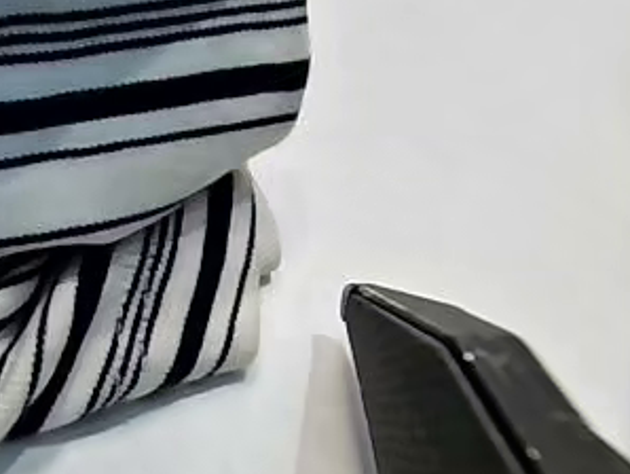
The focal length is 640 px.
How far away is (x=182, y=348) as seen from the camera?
100 millimetres

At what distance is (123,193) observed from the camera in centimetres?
8.9

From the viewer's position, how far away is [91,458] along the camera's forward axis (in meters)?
0.094

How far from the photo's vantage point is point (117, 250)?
0.321 ft

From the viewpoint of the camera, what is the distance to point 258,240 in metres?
0.113

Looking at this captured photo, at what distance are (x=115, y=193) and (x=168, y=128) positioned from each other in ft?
0.040

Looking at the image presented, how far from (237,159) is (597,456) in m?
0.058

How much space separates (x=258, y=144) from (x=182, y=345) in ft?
0.112

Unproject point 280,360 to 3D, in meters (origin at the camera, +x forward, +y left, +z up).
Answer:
(0.112, 0.006, -0.022)

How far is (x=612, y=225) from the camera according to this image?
15.7 cm

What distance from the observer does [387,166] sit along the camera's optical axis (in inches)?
5.60

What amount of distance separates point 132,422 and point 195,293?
23 millimetres

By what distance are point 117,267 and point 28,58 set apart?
0.114ft

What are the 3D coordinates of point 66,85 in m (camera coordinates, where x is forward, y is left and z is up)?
(0.081, 0.033, 0.020)

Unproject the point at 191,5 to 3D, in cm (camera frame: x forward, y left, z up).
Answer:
(8.3, 1.6, 3.0)

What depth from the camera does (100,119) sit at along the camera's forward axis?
84mm

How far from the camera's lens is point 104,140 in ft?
0.280
